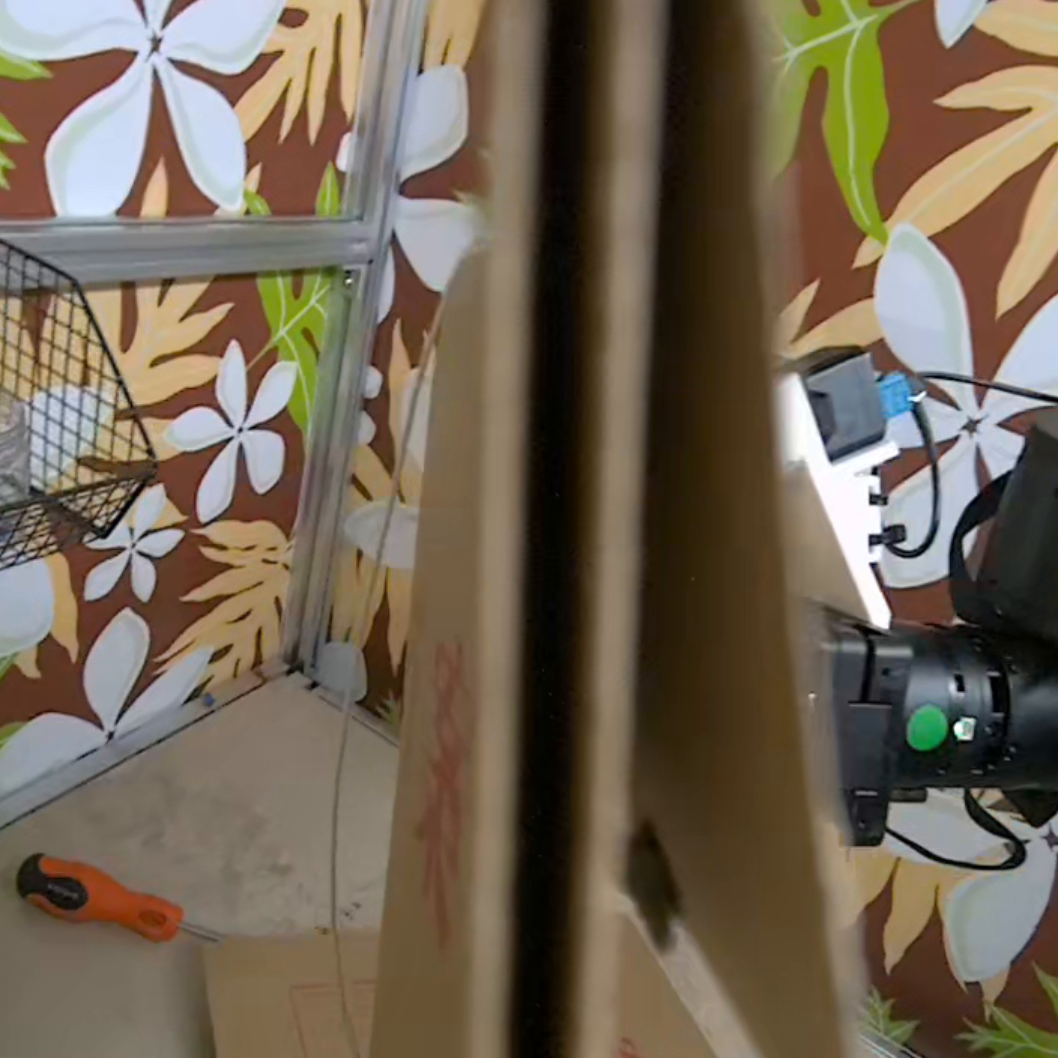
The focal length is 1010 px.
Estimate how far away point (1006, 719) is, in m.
0.346
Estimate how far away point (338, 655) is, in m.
1.038
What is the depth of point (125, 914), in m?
0.673
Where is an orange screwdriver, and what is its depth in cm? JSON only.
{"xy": [63, 887], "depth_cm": 66.7}
